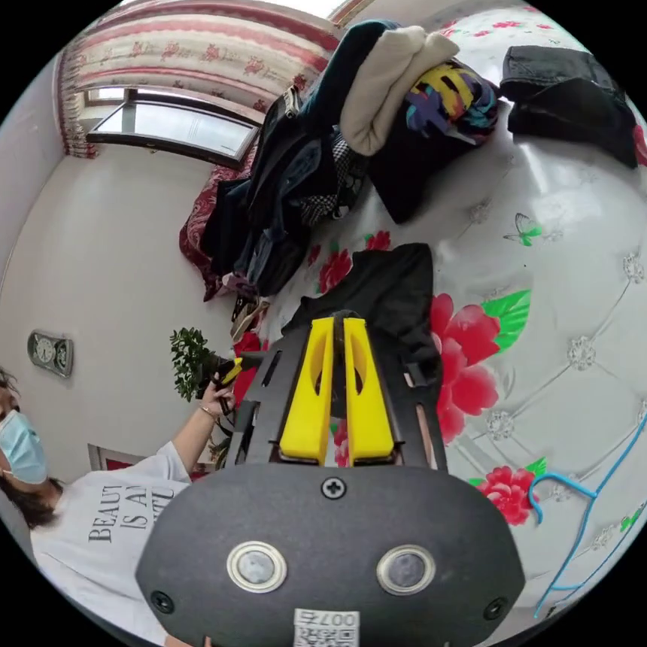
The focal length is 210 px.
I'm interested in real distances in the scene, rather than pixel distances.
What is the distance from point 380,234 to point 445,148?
217mm

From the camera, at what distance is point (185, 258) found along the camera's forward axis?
4.519 ft

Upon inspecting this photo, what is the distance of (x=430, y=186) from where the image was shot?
315 mm

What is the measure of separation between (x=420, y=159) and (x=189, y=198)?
1.88 meters

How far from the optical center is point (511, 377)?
168 millimetres

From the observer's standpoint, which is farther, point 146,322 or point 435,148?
point 146,322

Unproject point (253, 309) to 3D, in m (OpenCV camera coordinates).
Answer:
(-0.399, -0.079, 1.162)

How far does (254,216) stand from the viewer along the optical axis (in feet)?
1.54

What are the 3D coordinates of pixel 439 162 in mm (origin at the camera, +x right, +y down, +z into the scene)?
(206, -289, 278)

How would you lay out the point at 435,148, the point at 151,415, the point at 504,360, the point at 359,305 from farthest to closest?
1. the point at 151,415
2. the point at 359,305
3. the point at 435,148
4. the point at 504,360

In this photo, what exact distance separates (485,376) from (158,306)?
5.718ft

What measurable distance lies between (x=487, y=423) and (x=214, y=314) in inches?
64.48

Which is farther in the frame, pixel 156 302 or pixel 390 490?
pixel 156 302

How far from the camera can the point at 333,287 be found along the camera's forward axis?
51.9 centimetres

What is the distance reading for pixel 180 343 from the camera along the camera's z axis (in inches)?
40.17

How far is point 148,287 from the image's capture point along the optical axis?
1218 mm

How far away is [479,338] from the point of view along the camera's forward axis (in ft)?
0.69

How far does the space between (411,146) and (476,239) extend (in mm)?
178

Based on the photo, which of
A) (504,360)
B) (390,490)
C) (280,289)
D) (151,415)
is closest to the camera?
(390,490)

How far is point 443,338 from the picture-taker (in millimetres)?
255

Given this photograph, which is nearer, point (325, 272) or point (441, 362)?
point (441, 362)

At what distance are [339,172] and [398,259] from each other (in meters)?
0.30

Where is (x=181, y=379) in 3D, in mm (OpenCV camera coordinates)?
(-767, 300, 974)
